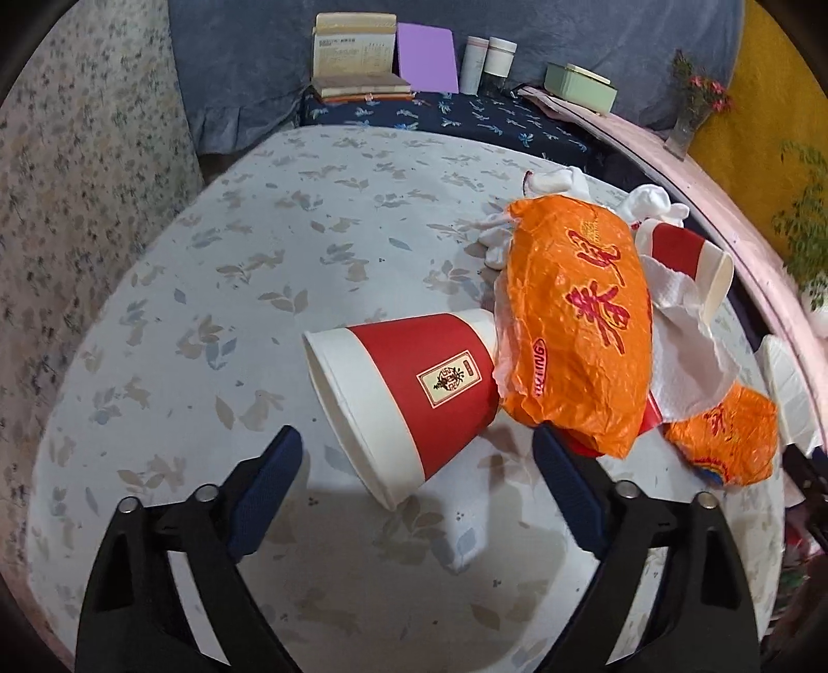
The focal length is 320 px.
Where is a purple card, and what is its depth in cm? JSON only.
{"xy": [432, 69], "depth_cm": 62.3}
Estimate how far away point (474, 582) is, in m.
0.110
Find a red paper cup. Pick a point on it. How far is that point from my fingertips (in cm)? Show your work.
Where the fingertips would meet: pixel (414, 419), depth ≈ 13.1 cm
Red paper cup: pixel (407, 391), depth ≈ 11.6 cm
Forward = object depth - fingertip depth = 11.6 - 13.1 = -1.5 cm
Right of the fingertips ≈ -0.3 cm
Down from the fingertips ≈ -1.4 cm
Distance = √(forward² + right² + down²) = √((-1.5)² + (-0.3)² + (-1.4)²) = 2.1 cm
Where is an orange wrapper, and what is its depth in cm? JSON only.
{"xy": [573, 309], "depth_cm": 12.4}
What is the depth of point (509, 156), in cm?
36.6
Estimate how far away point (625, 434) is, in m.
0.112
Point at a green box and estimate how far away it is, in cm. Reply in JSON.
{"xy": [576, 85], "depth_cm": 58.4}
